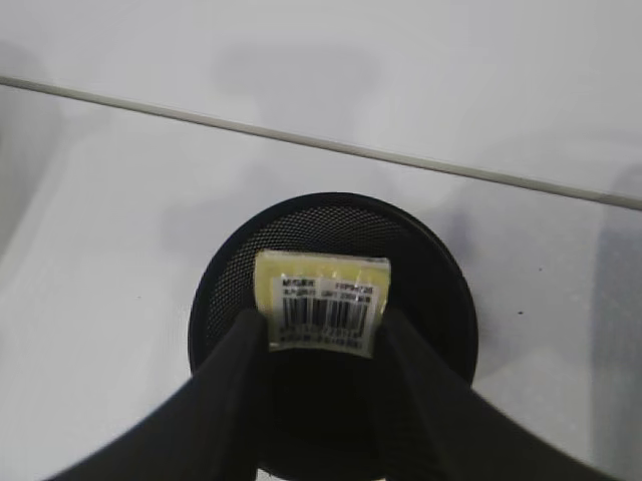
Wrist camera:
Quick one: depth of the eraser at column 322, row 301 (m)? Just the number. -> 0.110
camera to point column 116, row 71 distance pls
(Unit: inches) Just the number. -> 12.1
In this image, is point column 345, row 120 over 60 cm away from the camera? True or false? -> False
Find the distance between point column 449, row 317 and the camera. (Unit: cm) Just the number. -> 14.2
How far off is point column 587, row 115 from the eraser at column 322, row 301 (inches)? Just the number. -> 8.5
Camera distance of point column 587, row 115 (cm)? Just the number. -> 26.0
